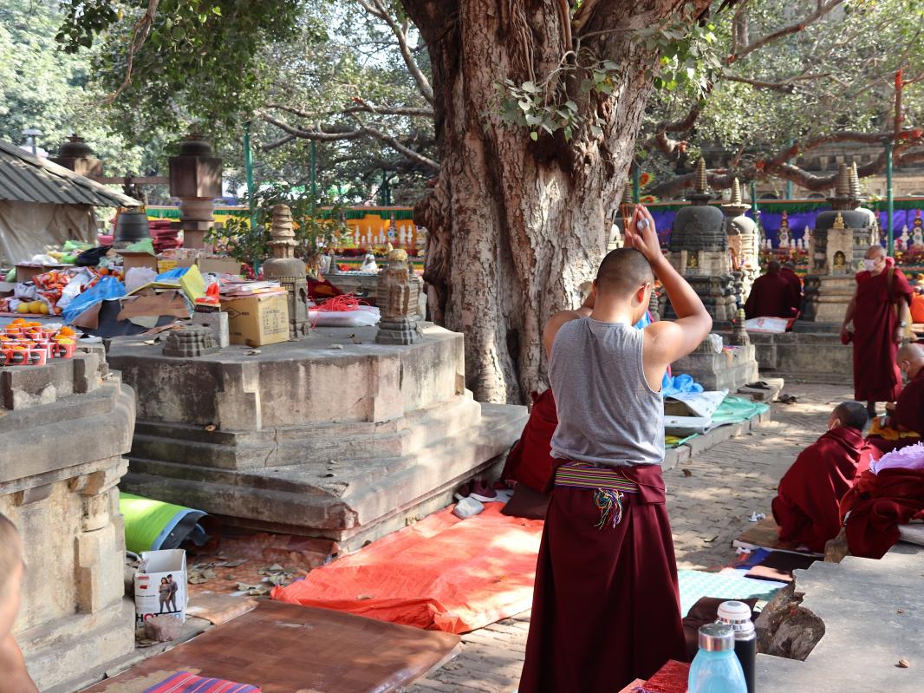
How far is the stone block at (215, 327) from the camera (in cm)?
638.7
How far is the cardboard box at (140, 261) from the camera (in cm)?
841.4
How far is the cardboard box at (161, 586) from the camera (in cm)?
459.8
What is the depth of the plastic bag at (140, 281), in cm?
814.1
